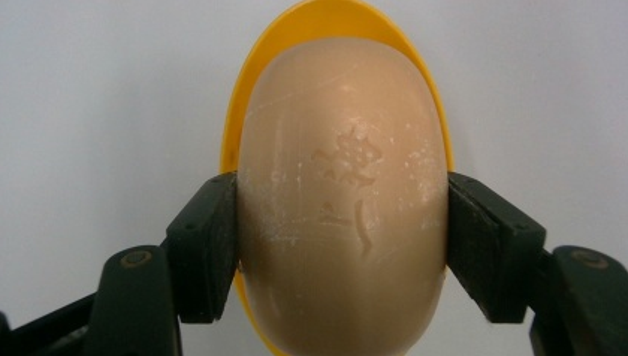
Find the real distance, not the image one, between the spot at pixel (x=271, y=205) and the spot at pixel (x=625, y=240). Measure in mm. Estimated: 186 mm.
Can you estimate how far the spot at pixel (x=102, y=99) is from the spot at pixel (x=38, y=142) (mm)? It's about 39 mm.
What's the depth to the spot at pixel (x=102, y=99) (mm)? Roughly 165 mm from the viewpoint.
